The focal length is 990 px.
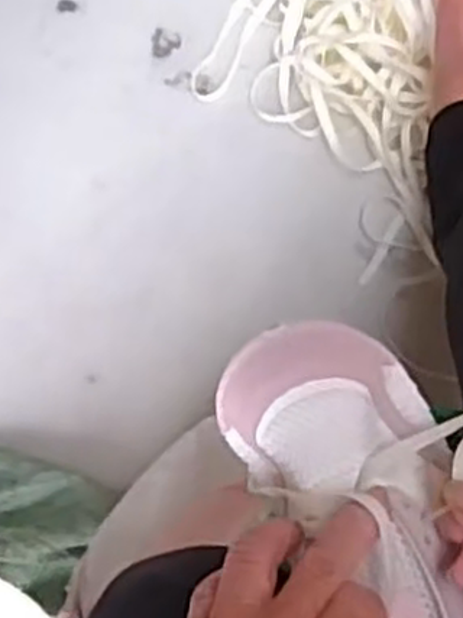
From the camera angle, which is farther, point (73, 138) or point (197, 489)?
point (73, 138)

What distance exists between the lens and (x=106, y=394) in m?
0.81

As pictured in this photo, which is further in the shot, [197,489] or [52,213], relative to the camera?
[52,213]

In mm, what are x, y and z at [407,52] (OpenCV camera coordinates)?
(134, -194, 757)

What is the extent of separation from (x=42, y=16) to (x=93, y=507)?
1.382 ft

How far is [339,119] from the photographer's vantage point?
0.79 m

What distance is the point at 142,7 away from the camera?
86.1 cm

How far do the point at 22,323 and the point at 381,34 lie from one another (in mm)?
370

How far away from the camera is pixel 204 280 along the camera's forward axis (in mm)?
805

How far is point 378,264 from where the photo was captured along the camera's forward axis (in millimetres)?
776

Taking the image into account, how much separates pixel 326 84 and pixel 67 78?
22.9 cm

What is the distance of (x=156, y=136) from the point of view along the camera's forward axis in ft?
2.74

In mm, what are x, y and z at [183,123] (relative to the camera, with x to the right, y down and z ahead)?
(-39, -152, 833)

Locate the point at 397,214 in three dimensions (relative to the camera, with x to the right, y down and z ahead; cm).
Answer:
(13.0, -7.3, 77.4)

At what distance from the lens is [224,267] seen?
0.80 metres

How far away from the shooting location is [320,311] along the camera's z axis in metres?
0.78

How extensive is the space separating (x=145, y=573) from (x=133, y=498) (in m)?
0.26

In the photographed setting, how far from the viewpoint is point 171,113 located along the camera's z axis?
0.84m

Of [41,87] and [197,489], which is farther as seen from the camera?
[41,87]

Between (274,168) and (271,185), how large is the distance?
1.4 cm

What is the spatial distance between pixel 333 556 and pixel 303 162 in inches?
19.27
